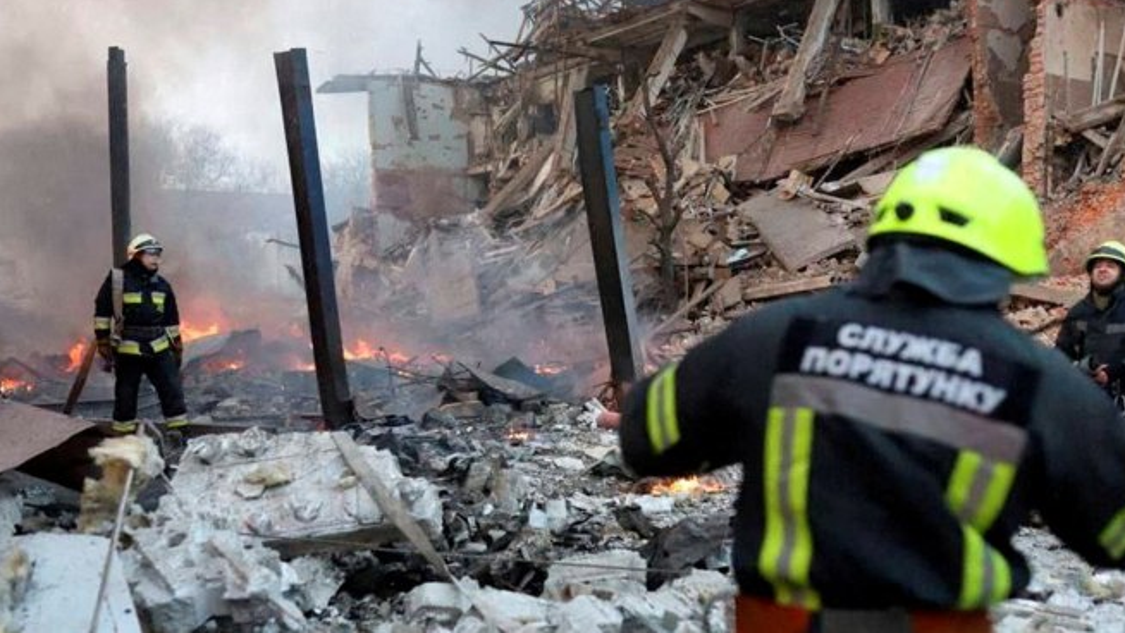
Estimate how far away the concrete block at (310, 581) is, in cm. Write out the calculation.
Edge pixels: (285, 578), (344, 578)
Actual span ≈ 23.6 cm
Span in pixels = 344 - 285 = 59 px
Focal length ≈ 1000 px
Distance from the camera = focal length · actual span / span in pixels = 1000 · 23.6 / 59 = 400.0 cm
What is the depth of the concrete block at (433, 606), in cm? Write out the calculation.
Edge pixels: (405, 594), (471, 610)
Actual span ≈ 25.0 cm
Span in pixels = √((471 - 405)² + (610 - 594)²) = 68 px
Distance from the camera = focal length · actual span / span in pixels = 1000 · 25.0 / 68 = 367.6 cm
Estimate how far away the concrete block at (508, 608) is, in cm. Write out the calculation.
Edge pixels: (456, 585), (549, 611)
Actual span ≈ 34.4 cm
Span in pixels = √((549 - 456)² + (611 - 585)²) = 97 px
Distance from the camera = focal length · actual span / span in pixels = 1000 · 34.4 / 97 = 354.6 cm
